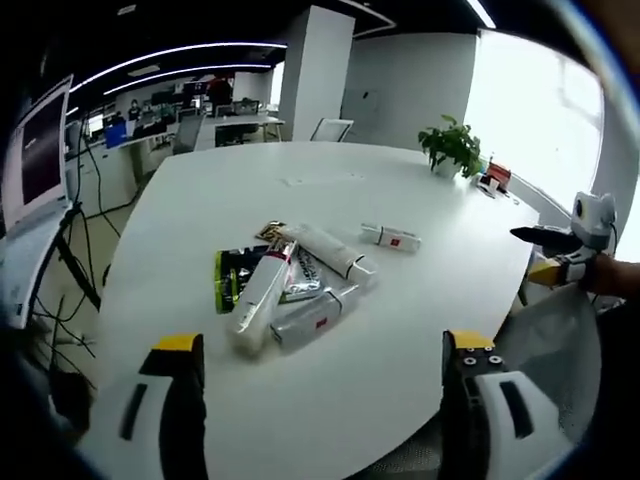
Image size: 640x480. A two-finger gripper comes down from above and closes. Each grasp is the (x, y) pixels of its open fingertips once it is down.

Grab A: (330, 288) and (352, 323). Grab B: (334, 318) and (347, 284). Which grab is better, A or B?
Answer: A

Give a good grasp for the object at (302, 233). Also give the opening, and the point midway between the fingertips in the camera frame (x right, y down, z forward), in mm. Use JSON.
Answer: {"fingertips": [[247, 273], [303, 281]], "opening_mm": 81, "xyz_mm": [-68, 53, 283]}

